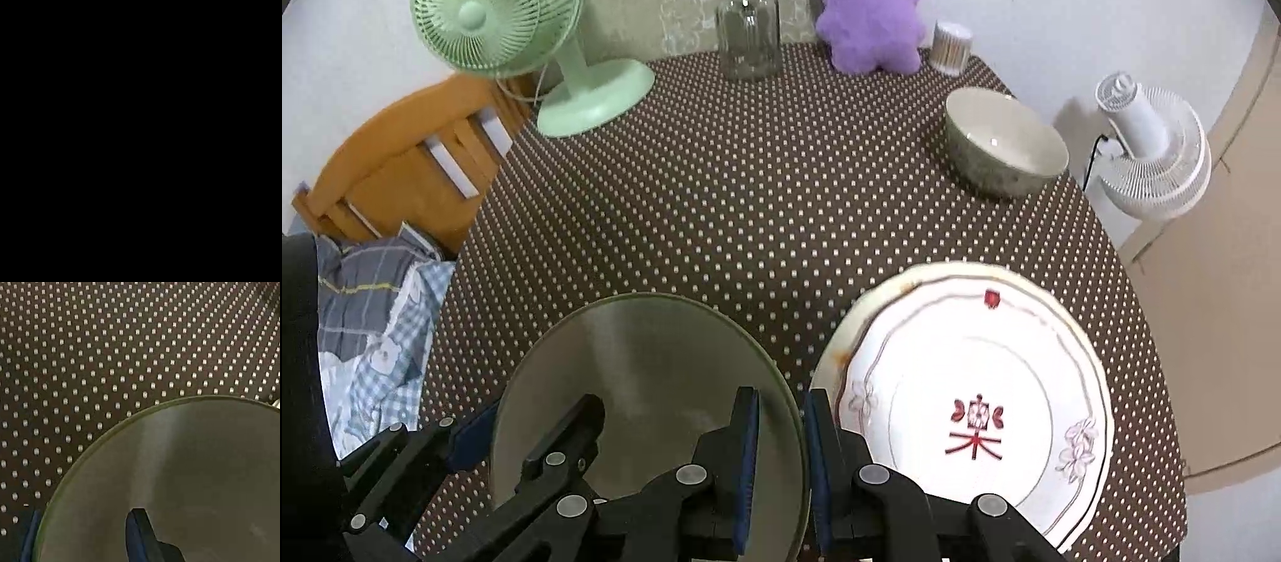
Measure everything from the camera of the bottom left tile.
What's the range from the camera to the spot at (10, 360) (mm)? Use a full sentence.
The photo places the spot at (10, 360) at a depth of 267 millimeters.
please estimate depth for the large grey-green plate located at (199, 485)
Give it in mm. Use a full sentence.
Seen from the camera, the large grey-green plate located at (199, 485) lies at a depth of 136 millimeters.
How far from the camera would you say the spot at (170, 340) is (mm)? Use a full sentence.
In this image, the depth of the spot at (170, 340) is roughly 304 millimeters.
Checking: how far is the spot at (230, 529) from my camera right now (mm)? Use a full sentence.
The camera's distance to the spot at (230, 529) comes out to 139 millimeters.
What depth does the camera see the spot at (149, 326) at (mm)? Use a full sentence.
Along the camera's viewing axis, the spot at (149, 326) is 311 millimeters out.
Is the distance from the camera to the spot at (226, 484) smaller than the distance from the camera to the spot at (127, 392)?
Yes.
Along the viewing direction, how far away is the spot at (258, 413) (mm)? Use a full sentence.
Seen from the camera, the spot at (258, 413) lies at a depth of 121 millimeters.
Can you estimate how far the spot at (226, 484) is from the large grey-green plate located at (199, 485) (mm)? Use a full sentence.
In the real scene, the large grey-green plate located at (199, 485) and the spot at (226, 484) are separated by 12 millimeters, point to point.
